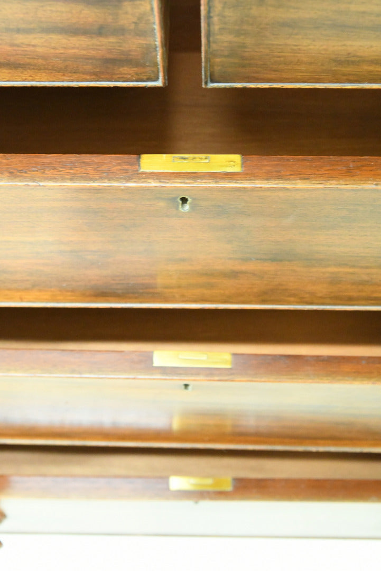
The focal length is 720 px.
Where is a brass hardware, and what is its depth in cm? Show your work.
Location: (192, 163)
Endpoints: (140, 163), (241, 164)
Size in the image = sqrt((241 - 140)**2 + (164 - 163)**2) = 101 px
Actual size ~ 7.0 cm
Depth = focal length * actual size / size in the image = 720 * 7.0 / 101 = 49.9 cm
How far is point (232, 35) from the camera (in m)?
0.48
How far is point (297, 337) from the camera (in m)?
0.66
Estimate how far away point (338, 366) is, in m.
0.61
